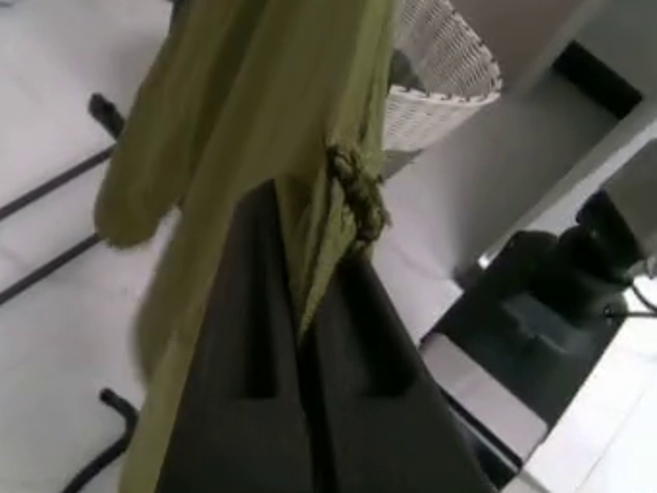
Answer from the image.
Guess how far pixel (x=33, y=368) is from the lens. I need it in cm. ~98.9 cm
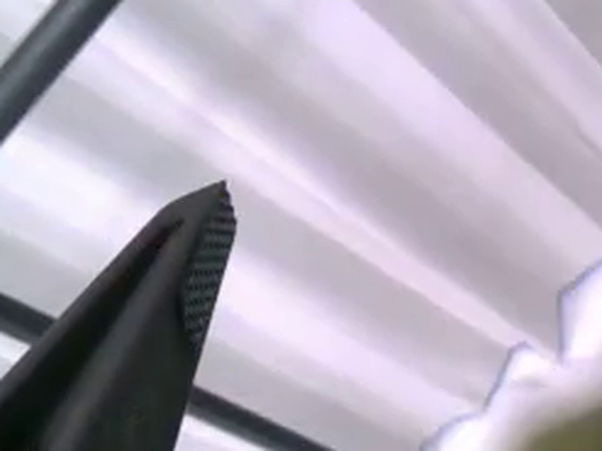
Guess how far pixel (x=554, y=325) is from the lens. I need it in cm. ~148.9 cm
